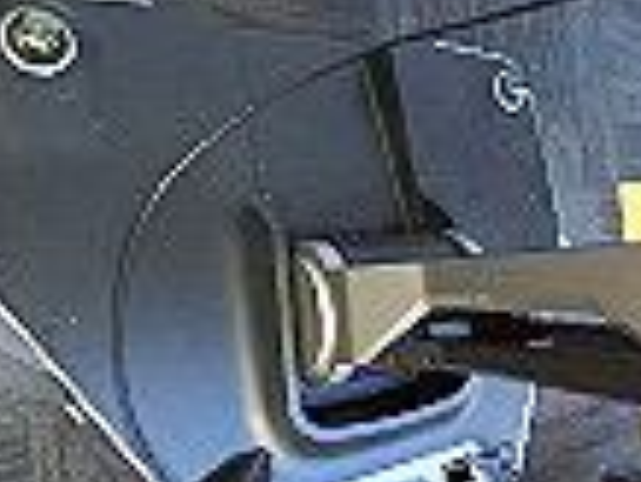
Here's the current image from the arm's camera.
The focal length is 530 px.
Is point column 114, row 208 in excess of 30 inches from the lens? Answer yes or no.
no
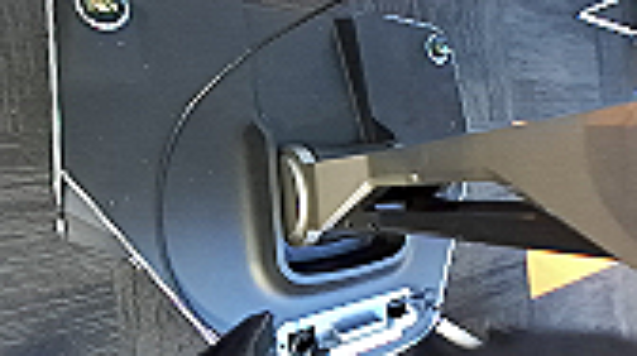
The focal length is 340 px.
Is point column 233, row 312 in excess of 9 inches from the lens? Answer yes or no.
yes
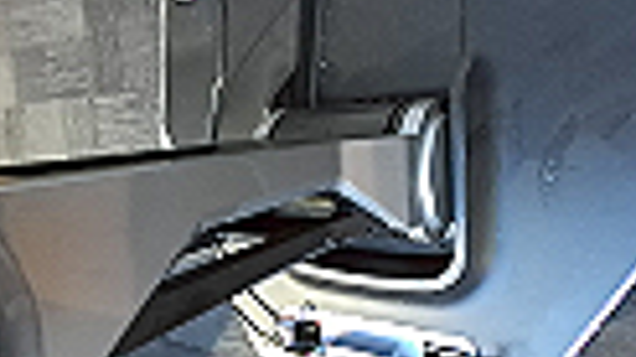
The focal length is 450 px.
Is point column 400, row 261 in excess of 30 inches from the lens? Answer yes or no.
no
